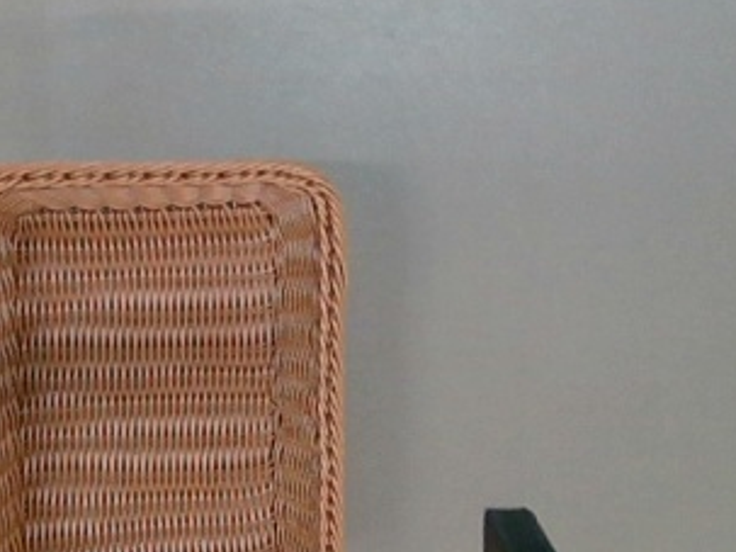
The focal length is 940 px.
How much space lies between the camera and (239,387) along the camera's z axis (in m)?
0.635

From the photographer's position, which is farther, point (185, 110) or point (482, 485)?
point (482, 485)

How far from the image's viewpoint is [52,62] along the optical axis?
0.577 meters

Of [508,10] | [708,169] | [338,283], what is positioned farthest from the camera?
[708,169]

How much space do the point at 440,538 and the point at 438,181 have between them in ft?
0.815

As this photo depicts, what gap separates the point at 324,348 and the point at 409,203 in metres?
0.118

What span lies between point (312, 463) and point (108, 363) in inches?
5.87

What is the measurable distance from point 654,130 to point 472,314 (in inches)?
6.83

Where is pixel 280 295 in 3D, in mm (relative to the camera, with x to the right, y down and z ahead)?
(-58, 12, 621)

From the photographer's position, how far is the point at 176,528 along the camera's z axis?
64.8 cm

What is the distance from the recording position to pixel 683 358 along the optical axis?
2.225ft

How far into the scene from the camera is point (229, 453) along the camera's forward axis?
643mm

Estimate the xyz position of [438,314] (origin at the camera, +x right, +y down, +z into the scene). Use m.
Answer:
(0.046, 0.025, 0.647)

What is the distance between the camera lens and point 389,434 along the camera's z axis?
2.159ft

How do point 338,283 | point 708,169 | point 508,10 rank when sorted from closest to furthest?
point 338,283
point 508,10
point 708,169

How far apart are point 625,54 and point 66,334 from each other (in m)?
0.414

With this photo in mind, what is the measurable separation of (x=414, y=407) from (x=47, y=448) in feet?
0.816

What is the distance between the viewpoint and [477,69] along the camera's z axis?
2.029 ft

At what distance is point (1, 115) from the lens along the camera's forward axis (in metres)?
0.578

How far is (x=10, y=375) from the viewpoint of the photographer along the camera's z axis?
0.604m

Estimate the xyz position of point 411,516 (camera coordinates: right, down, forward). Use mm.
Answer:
(28, 164, 672)

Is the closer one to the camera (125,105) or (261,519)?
(125,105)

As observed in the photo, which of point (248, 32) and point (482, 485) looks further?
point (482, 485)
